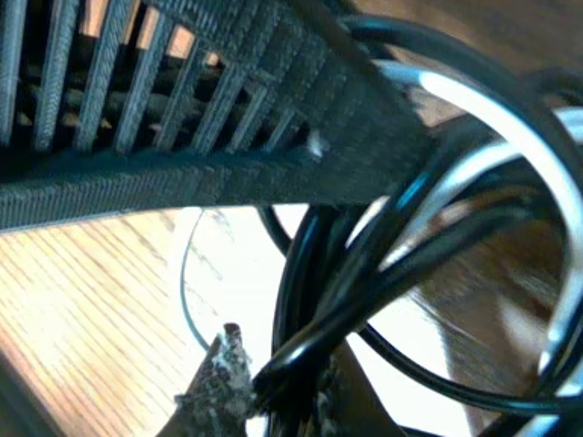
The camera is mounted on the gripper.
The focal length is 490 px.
Give the depth of point (523,135) relative to the camera. [centimetres] -> Approximately 7.6 cm.
Give the depth of point (309,171) relative to the camera. [centimetres] -> Approximately 7.7 cm.
Give the depth of point (577,15) relative to the camera. [centimetres] -> Approximately 9.8 cm.
Give the depth of point (389,100) relative to the camera. [centimetres] -> Approximately 7.6 cm.
Give the depth of point (529,153) relative to the camera. [centimetres] -> Approximately 7.7 cm.
Give the depth of point (524,168) relative to the camera. [centimetres] -> Approximately 8.5 cm.
Guess how far point (144,356) is from the lens. [centimetres] -> Approximately 17.8 cm.
How far would I have to move to get from point (389,100) to point (309,171) in a straight line in centimetres? -> Approximately 1.6 cm.
